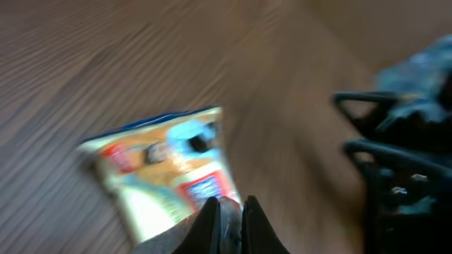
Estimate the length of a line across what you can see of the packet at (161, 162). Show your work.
True size ~ 9.4 cm
Edge pixels: (146, 119), (181, 220)
Size in pixels = sqrt((181 - 146)**2 + (220 - 119)**2) = 107 px
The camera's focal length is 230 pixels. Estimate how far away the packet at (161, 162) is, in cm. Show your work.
Distance from the camera = focal length * true size / size in pixels = 230 * 9.4 / 107 = 20.2 cm
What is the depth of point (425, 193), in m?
0.197
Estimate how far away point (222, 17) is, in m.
0.434
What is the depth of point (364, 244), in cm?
38.2
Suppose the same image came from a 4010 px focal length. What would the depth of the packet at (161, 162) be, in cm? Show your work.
Distance from the camera = focal length * true size / size in pixels = 4010 * 9.4 / 107 = 352.3 cm
